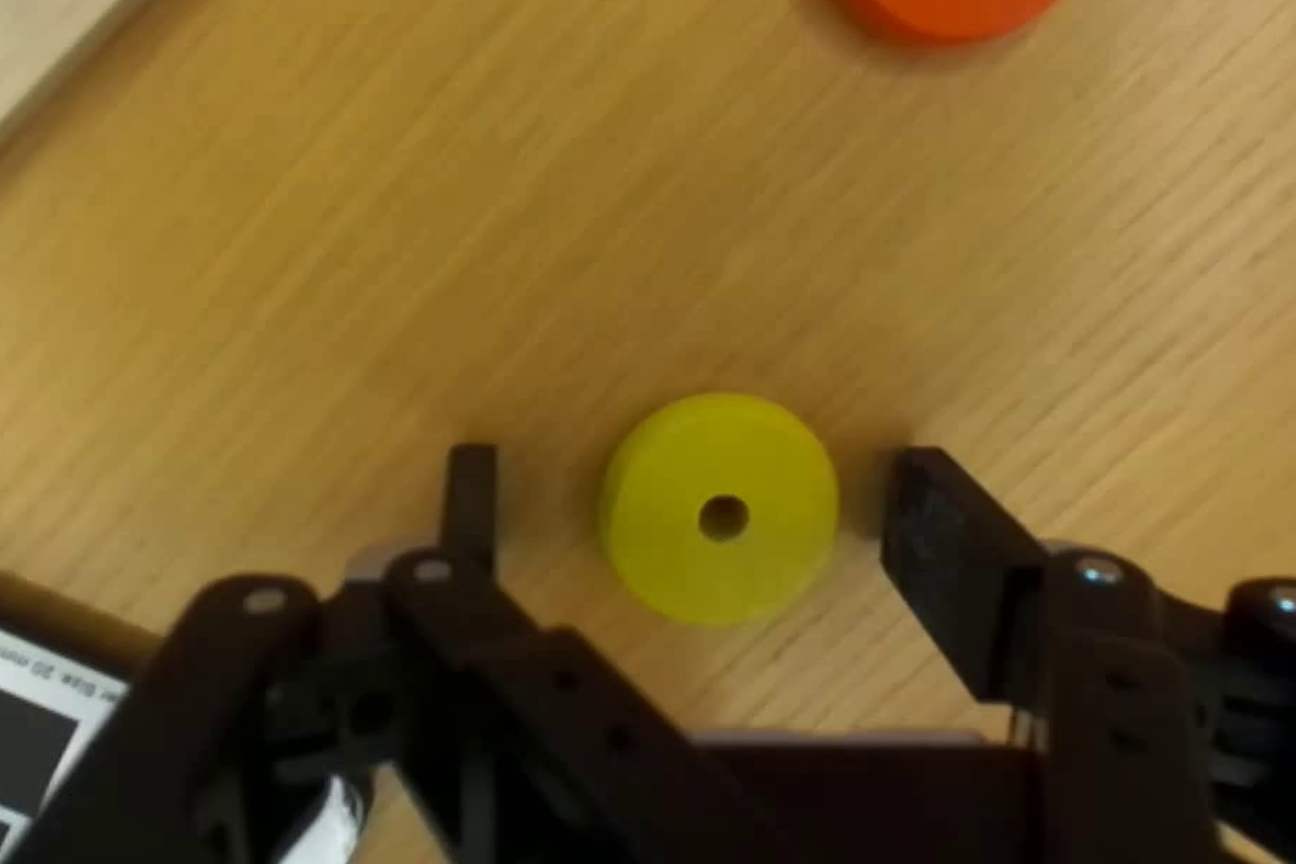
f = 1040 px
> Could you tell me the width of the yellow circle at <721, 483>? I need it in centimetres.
3.6
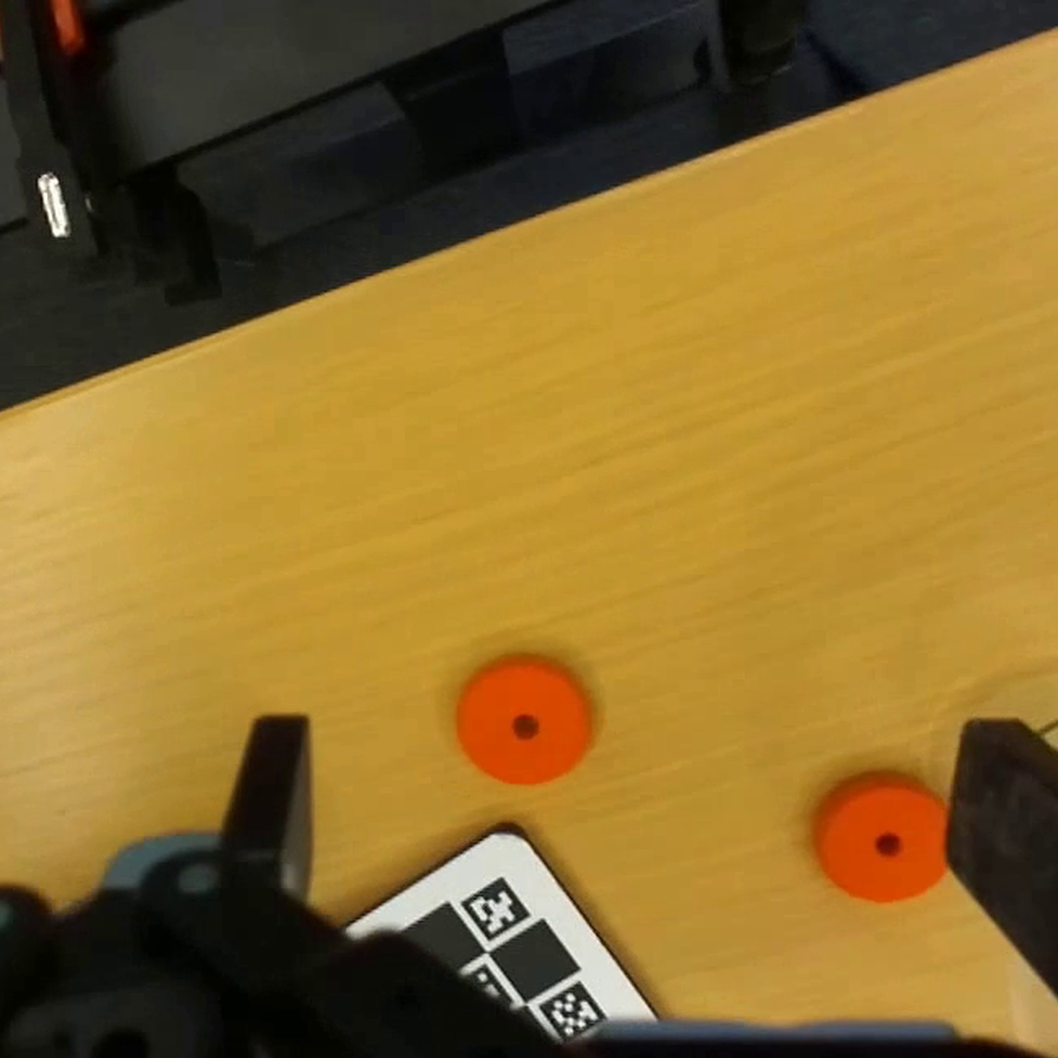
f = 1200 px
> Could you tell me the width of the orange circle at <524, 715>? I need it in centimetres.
3.7
